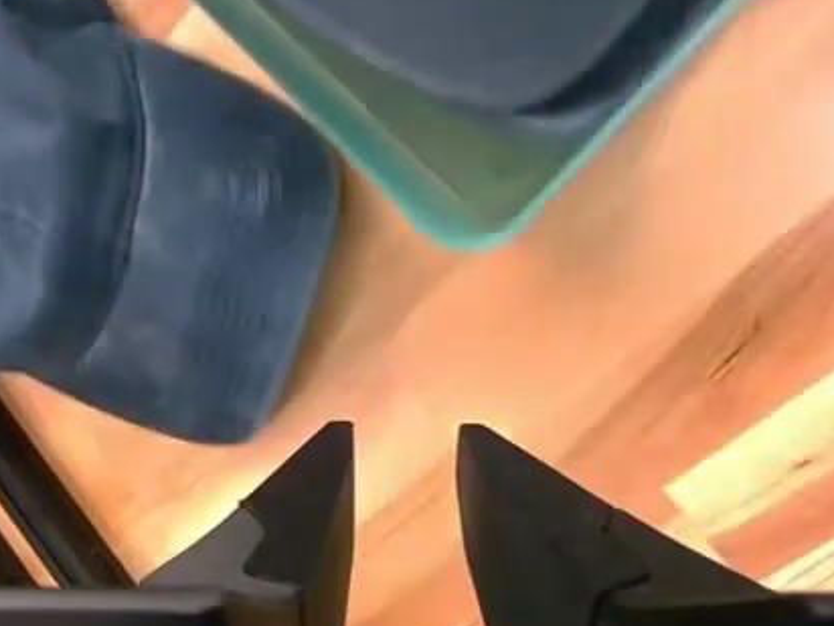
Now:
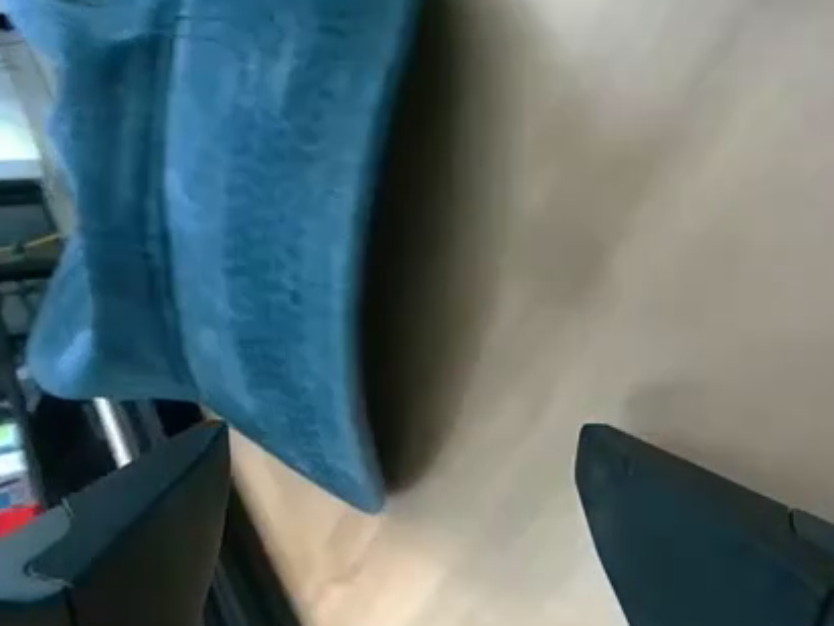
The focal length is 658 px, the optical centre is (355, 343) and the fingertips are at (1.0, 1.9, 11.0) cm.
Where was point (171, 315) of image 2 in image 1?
[103, 312]
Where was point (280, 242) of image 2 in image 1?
[256, 288]
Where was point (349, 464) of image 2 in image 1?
[258, 413]
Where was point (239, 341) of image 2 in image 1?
[186, 336]
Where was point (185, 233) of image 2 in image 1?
[149, 268]
